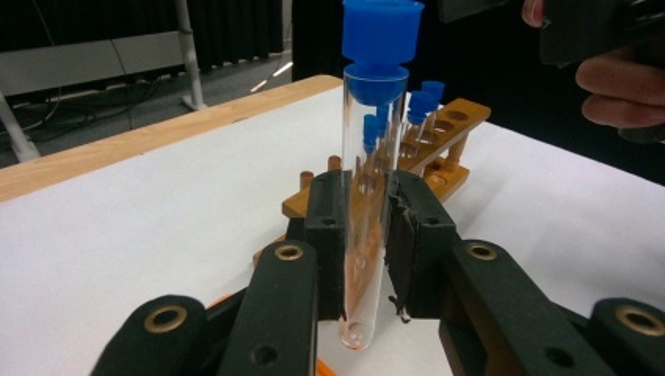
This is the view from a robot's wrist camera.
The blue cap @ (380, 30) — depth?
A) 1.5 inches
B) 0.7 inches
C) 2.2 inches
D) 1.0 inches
C
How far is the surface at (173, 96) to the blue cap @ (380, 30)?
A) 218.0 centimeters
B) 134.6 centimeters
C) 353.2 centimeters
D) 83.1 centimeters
A
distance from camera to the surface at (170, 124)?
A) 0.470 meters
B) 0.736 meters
A
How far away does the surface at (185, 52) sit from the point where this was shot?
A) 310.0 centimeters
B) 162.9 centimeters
B
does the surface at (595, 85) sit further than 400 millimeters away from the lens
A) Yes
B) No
B
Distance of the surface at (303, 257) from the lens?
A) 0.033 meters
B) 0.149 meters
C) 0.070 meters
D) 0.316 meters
C
